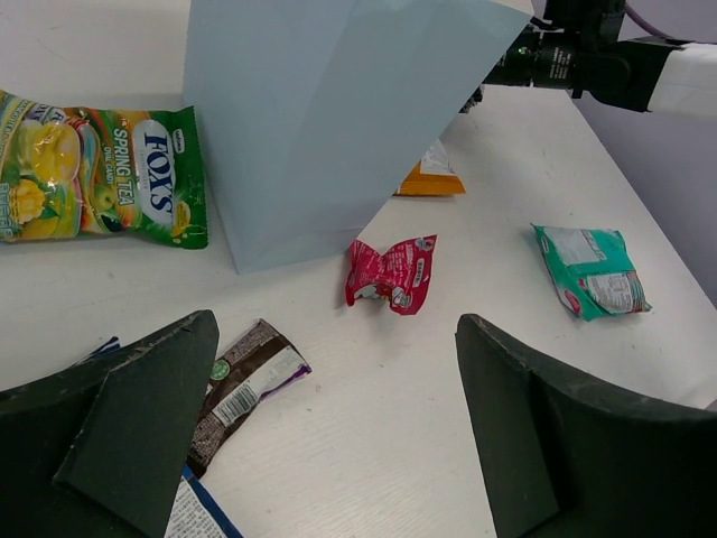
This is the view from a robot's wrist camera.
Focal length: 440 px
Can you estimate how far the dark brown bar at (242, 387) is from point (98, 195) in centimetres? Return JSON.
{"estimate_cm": 18.4}

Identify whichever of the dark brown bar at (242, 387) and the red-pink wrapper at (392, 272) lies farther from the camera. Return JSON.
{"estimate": "red-pink wrapper"}

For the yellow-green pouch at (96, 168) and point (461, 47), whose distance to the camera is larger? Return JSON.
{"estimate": "yellow-green pouch at (96, 168)"}

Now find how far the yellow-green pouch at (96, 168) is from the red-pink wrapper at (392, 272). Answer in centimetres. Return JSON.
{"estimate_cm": 26.3}

